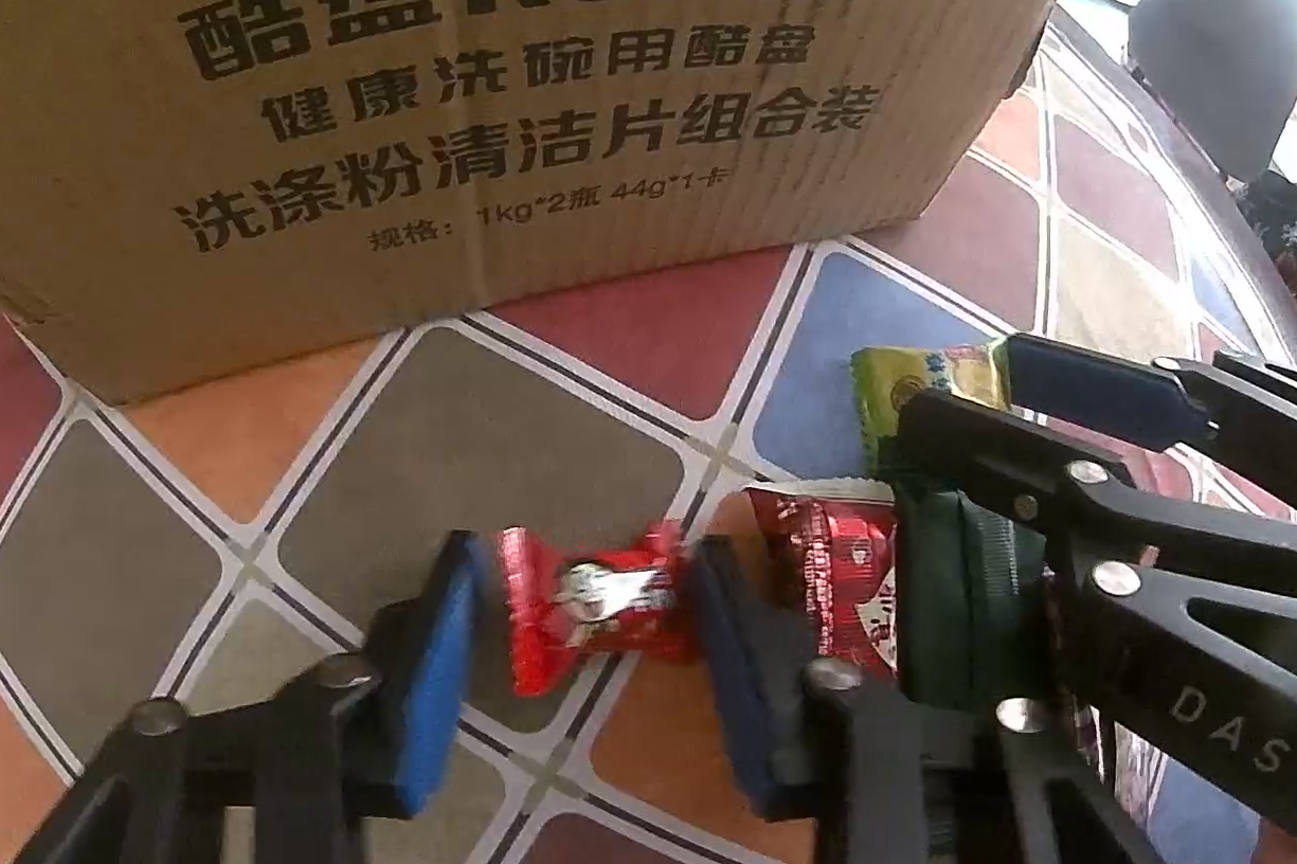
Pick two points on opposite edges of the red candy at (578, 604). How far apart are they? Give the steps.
Physical size ≈ 2.9 cm
Endpoints: (509, 613), (679, 593)
Apparent size = sqrt((679 - 509)^2 + (613 - 593)^2) = 171 px
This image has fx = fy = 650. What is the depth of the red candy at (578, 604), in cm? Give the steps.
Distance from the camera = focal length * physical size / apparent size = 650 * 2.9 / 171 = 11.0 cm
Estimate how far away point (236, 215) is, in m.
0.096
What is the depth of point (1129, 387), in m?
0.108
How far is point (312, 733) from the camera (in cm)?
6.3
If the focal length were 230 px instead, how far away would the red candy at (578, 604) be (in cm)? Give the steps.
Distance from the camera = focal length * physical size / apparent size = 230 * 2.9 / 171 = 3.9 cm
